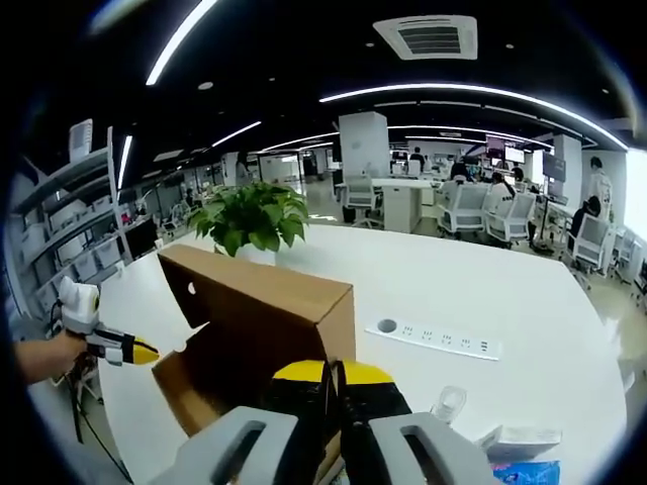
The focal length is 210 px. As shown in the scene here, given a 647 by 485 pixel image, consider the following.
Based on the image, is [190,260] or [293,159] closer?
[190,260]

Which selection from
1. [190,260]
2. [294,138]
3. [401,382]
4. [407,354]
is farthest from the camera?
[294,138]

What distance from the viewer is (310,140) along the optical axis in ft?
16.74

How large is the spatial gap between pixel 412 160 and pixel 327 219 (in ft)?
9.04

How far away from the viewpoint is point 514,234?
5.672ft

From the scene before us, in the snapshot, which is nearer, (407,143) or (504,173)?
(504,173)

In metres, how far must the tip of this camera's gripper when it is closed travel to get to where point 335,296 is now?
0.04

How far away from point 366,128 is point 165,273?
17.984 feet

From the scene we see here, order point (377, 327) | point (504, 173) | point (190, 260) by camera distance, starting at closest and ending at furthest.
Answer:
point (190, 260) < point (377, 327) < point (504, 173)

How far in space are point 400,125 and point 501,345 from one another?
20.517ft

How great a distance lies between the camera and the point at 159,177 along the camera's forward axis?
416.1 cm

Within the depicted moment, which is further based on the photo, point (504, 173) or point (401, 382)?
point (504, 173)

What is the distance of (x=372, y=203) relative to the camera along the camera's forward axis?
3.08m

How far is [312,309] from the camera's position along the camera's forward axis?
101 millimetres

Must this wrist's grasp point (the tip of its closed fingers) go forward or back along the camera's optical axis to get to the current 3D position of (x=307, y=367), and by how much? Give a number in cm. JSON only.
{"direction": "back", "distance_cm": 3.3}

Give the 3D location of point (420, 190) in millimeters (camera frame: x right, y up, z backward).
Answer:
(1467, 1178, -3312)

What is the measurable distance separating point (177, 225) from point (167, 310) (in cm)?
467.8

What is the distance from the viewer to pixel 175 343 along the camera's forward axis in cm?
38.6

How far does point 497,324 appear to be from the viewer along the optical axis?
35.9 cm

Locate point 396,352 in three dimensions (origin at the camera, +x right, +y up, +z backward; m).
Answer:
(0.115, -0.171, -0.356)

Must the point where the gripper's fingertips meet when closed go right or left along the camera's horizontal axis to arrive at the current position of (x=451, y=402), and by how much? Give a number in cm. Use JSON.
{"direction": "right", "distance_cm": 10.2}

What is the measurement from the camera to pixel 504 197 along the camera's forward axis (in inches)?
69.02

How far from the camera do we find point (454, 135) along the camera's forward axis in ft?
15.30

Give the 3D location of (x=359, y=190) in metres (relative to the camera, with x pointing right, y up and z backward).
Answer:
(0.382, 1.041, -3.096)

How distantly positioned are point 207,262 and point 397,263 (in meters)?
0.60

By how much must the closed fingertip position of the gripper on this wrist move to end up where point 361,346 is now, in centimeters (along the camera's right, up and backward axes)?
(4.1, -11.0, -25.4)

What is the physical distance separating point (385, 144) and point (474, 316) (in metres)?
5.42
